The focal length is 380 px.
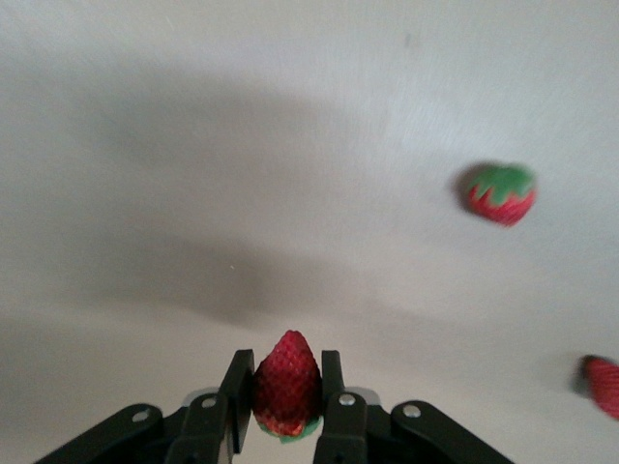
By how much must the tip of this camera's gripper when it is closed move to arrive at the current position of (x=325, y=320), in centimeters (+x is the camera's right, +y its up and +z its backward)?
(1.9, 0.7, -6.4)

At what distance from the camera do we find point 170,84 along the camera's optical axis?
0.184m

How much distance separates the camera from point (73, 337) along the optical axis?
0.750 feet

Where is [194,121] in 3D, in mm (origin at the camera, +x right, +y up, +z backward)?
(-60, 57, -190)

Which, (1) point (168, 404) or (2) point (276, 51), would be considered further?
(1) point (168, 404)

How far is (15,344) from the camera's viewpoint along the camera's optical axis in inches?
9.03

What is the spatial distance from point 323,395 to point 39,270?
0.618 feet

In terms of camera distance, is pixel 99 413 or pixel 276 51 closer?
pixel 276 51

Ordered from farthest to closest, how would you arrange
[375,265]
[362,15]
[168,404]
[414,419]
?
[168,404] > [375,265] > [362,15] > [414,419]

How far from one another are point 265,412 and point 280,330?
3.66 inches

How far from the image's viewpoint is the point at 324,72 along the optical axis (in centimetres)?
18.3

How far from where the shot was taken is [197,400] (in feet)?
0.387

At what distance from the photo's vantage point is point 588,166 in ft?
0.660

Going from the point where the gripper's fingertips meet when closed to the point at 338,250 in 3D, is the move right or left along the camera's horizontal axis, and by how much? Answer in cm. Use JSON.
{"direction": "right", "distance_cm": 2.6}

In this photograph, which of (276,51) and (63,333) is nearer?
(276,51)

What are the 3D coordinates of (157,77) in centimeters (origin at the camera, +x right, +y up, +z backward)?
(-7.6, 7.7, -18.3)

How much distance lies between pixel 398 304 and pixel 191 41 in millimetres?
180

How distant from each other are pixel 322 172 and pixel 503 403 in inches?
7.82

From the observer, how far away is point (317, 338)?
9.13 inches

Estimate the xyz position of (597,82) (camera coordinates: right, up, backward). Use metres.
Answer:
(0.144, 0.076, -0.188)

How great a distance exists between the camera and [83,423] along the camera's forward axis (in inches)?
9.84

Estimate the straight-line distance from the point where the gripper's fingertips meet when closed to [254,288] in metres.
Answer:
0.067

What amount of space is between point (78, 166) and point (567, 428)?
1.151ft

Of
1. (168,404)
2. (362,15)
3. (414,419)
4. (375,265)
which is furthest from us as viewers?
(168,404)

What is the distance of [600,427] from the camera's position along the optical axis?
10.14 inches

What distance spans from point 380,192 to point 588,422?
0.732 ft

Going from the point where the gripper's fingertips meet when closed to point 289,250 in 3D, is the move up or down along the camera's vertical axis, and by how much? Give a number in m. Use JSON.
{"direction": "up", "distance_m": 0.050}
